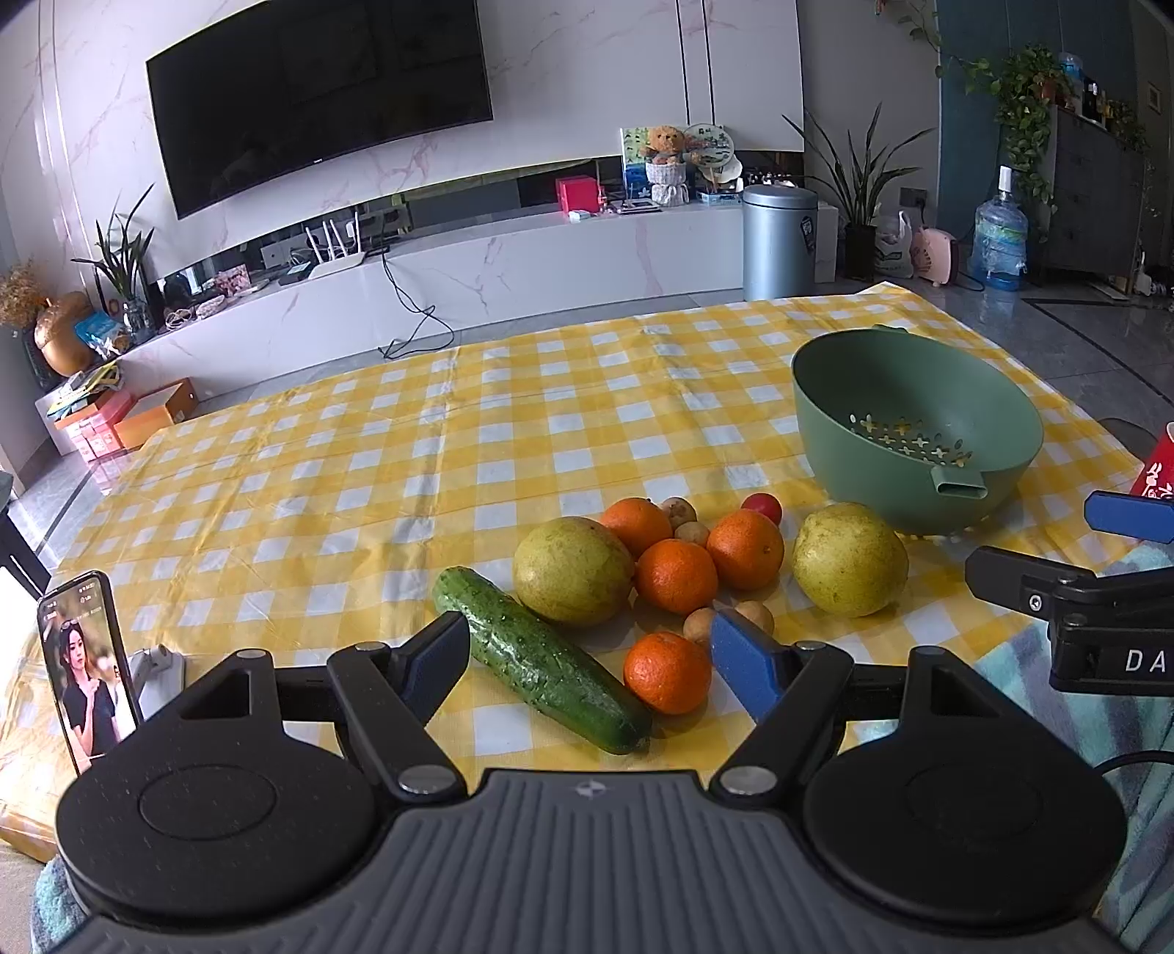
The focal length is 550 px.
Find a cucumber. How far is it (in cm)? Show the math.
Position in the image: (539, 660)
Opposite edges: (515, 694), (560, 634)
Size in pixels = sqrt((560 - 515)**2 + (694 - 634)**2) = 75 px
Actual size ~ 3.7 cm
Distance = focal length * actual size / size in pixels = 550 * 3.7 / 75 = 27.1 cm
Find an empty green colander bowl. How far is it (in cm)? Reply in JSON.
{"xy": [916, 425], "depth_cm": 41.4}
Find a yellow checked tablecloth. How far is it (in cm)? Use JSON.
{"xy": [366, 456], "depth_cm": 48.0}
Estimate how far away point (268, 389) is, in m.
1.651
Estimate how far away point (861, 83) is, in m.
1.582
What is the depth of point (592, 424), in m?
0.478
